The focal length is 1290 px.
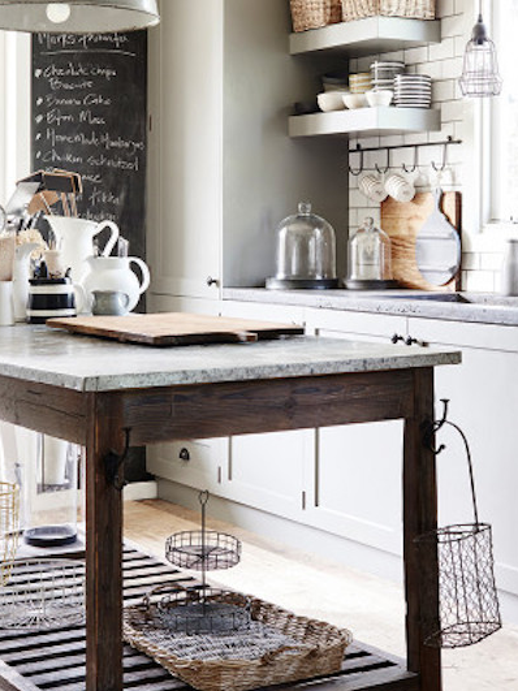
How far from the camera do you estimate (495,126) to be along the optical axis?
16.5 feet

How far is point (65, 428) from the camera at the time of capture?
257cm

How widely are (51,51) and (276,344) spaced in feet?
10.6

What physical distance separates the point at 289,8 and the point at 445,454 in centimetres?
233

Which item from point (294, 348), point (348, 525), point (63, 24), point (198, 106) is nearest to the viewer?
point (294, 348)

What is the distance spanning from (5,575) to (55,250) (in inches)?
37.5

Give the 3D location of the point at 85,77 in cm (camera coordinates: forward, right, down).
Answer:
(587, -79, -123)

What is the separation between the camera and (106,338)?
3198 millimetres

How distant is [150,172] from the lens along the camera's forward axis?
6063mm

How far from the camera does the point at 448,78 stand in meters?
5.19

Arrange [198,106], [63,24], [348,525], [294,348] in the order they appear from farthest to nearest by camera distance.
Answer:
[198,106] → [348,525] → [63,24] → [294,348]

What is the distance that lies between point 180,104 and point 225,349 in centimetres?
312

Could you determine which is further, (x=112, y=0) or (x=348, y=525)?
(x=348, y=525)

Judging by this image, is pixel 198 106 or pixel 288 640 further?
pixel 198 106

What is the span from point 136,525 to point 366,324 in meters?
1.54

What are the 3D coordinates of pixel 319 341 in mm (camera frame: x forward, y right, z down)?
(3099, 146, -10)

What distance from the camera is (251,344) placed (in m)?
3.03

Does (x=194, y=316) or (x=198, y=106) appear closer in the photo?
(x=194, y=316)

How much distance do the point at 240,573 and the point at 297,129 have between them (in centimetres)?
196

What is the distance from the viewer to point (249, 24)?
5.52 meters

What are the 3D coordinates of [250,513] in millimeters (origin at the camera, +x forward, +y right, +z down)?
(5479, -34, 706)

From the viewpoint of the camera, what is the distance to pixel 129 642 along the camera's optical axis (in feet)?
10.4

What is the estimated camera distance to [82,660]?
316cm
